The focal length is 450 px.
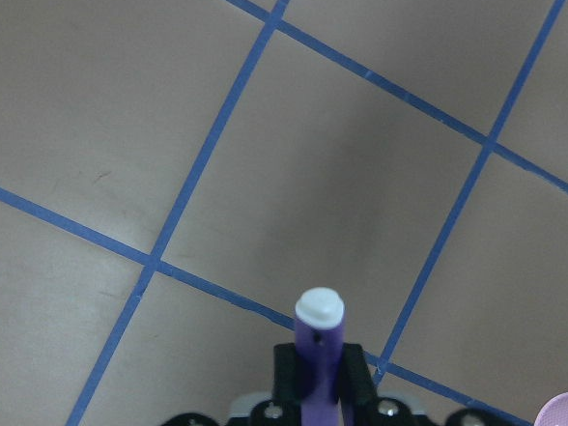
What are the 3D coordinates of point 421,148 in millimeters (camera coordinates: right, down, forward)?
(132, -62, 431)

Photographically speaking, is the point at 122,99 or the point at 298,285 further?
the point at 298,285

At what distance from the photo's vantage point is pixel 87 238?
38.9cm

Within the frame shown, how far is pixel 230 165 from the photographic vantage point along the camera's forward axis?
405 millimetres

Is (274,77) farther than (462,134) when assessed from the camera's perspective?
No

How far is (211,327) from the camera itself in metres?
0.410

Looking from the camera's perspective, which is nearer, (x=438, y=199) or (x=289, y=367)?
(x=289, y=367)

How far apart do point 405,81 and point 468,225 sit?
0.154 meters

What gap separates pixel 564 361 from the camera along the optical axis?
1.532 feet

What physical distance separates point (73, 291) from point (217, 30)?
0.859 feet

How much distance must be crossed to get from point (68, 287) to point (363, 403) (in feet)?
1.115

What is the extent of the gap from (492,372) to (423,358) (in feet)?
0.251

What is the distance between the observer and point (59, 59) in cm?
37.9

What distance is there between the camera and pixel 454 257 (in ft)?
1.451

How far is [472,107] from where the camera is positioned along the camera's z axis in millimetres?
437

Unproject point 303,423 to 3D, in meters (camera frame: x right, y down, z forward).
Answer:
(0.007, 0.075, 0.160)

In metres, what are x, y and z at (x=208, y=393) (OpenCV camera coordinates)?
(-0.070, 0.166, 0.412)

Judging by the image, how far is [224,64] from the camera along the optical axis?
0.399 meters

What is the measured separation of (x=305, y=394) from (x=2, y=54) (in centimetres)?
38.0

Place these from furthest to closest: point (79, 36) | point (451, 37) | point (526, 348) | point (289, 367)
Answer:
point (526, 348), point (451, 37), point (79, 36), point (289, 367)

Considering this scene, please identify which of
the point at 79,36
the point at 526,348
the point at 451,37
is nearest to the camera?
the point at 79,36

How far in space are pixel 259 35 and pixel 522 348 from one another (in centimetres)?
40.4

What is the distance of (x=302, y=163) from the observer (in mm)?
415
